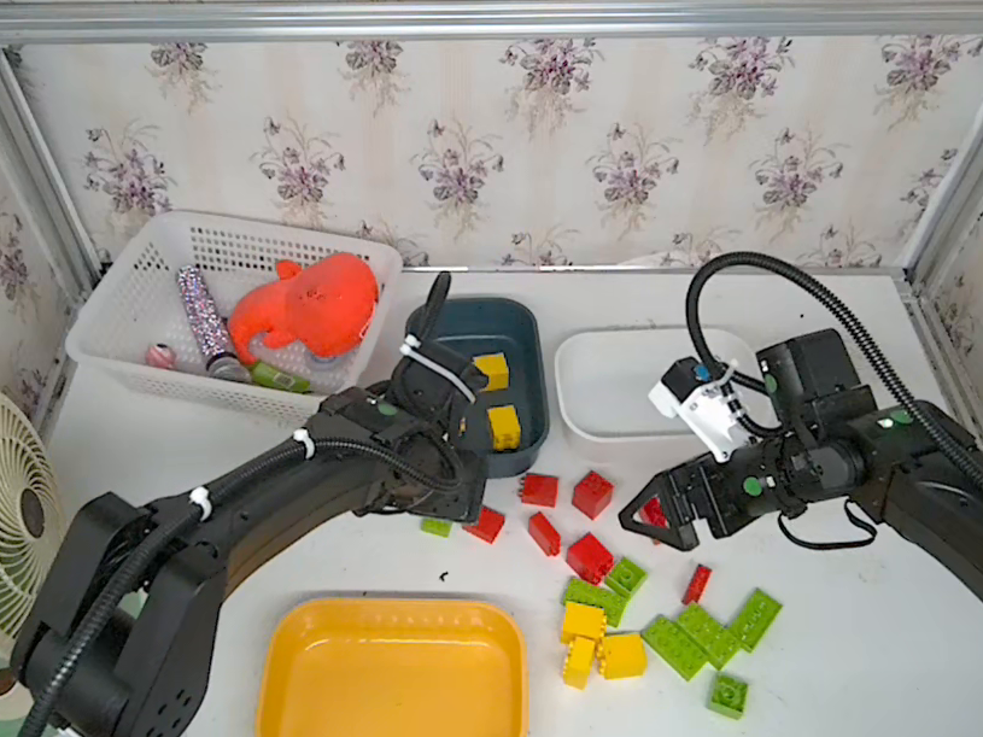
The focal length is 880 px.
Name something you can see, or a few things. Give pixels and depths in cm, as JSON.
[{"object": "red flat lego brick", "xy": [539, 528], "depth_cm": 95.8}, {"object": "red lego brick", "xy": [589, 557], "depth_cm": 93.7}, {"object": "red lego brick", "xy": [592, 492], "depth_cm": 97.6}, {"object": "green lego brick small square", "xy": [626, 575], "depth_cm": 92.6}, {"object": "yellow lego brick", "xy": [619, 655], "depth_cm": 87.0}, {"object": "yellow plastic tray", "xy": [414, 686], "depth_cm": 87.3}]
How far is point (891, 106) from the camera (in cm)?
111.2
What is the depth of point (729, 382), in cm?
73.8
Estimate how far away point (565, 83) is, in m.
1.106
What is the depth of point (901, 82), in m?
1.090
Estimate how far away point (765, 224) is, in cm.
125.1
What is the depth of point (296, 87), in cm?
110.2
